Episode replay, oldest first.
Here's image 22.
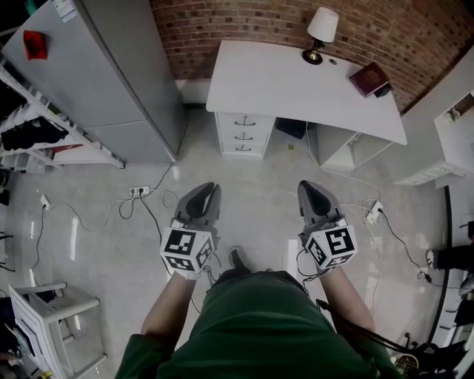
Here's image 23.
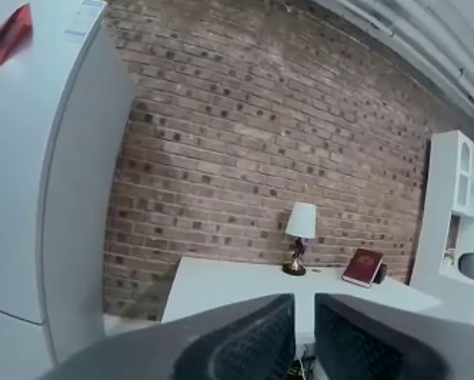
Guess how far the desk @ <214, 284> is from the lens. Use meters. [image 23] 0.828
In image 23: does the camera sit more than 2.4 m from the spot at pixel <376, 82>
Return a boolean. false
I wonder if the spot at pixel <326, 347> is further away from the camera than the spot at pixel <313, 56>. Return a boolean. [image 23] false
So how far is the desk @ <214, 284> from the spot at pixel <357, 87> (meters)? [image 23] 1.442
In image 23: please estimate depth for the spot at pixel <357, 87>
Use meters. 1.207
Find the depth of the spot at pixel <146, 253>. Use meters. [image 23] 1.064
